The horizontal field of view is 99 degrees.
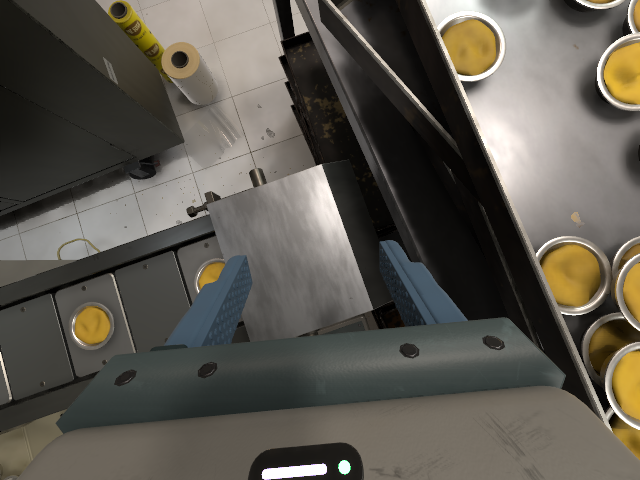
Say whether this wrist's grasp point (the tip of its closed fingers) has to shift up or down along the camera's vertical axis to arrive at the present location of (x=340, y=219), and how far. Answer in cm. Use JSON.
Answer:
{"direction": "up", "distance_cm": 3.9}

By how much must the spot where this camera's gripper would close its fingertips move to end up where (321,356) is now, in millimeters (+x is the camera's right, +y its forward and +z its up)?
(4, -95, -16)

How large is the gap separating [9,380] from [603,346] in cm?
67.9

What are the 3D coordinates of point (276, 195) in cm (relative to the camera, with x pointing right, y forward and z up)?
(-5.5, 34.3, 5.6)

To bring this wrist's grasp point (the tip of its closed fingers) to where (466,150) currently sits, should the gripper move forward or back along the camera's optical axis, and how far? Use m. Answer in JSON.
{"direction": "forward", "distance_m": 0.073}

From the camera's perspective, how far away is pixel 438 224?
360 millimetres

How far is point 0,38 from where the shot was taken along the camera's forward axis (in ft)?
1.854

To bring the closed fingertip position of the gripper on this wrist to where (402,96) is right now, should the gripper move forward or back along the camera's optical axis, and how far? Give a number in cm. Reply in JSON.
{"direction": "forward", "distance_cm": 10.4}

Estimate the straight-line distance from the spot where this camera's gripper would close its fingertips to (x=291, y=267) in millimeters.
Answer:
177

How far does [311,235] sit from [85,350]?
1.148ft

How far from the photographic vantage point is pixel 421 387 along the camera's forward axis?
0.190ft

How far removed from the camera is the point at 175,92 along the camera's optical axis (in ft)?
4.234

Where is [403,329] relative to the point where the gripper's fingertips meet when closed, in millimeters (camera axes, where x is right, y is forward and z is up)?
(26, -89, -11)

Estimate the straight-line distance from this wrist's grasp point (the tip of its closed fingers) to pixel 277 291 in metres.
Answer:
0.185

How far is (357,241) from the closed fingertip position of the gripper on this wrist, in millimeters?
185

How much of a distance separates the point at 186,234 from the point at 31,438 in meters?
0.820

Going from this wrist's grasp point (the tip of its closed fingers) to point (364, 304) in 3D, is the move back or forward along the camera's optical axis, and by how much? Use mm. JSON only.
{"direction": "forward", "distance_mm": 168}

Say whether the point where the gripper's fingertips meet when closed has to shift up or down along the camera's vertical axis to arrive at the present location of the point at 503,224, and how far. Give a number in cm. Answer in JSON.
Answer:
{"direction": "up", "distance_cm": 2.6}

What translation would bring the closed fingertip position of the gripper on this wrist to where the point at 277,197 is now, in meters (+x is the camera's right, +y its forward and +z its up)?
(-0.050, 0.179, 0.067)

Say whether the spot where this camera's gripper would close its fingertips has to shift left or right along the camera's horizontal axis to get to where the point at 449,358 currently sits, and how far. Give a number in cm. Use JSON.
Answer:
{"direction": "right", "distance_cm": 3.4}
